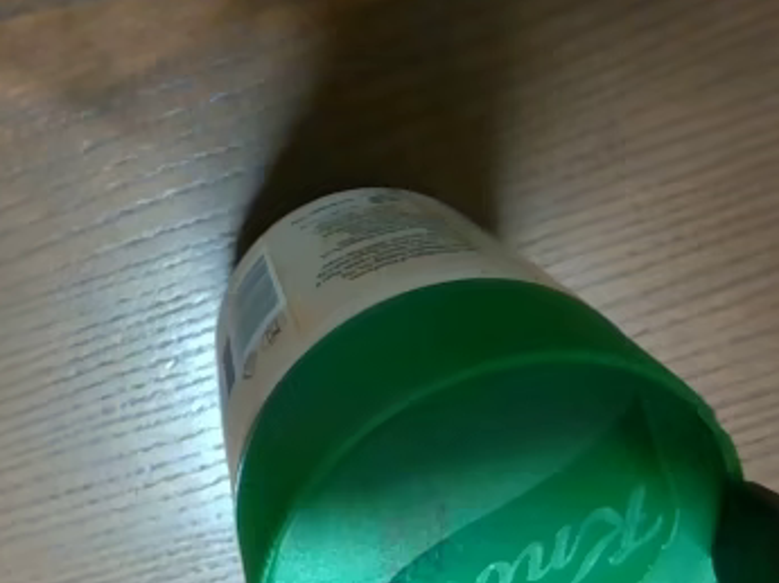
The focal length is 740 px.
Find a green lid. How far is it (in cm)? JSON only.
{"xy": [488, 462], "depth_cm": 8.8}
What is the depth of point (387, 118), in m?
0.156
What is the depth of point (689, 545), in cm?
9.9
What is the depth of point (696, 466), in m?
0.094
